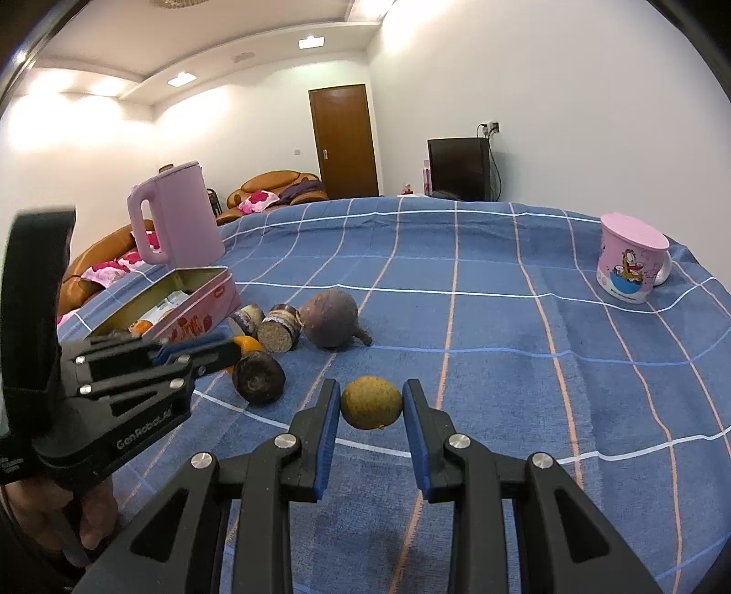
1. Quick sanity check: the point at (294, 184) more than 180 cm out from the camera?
yes
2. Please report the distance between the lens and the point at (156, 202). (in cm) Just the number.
38.0
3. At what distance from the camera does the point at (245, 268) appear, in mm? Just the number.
422
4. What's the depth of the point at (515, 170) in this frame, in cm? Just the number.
125.6
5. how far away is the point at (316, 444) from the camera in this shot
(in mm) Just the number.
79
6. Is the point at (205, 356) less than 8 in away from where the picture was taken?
yes
